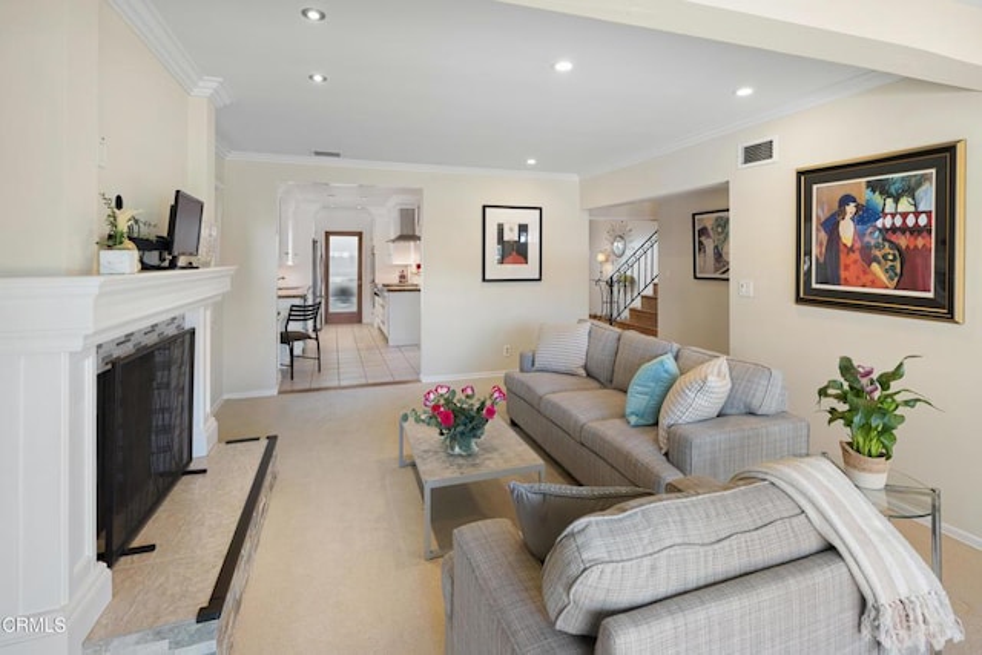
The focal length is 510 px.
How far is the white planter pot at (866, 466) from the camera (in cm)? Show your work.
Edge pixels: (840, 441), (883, 489)
Real span ~ 24.1 cm
Apparent span = sqrt((883 - 840)**2 + (489 - 441)**2) = 64 px
Depth = focal length * real span / apparent span = 510 * 24.1 / 64 = 192.0 cm
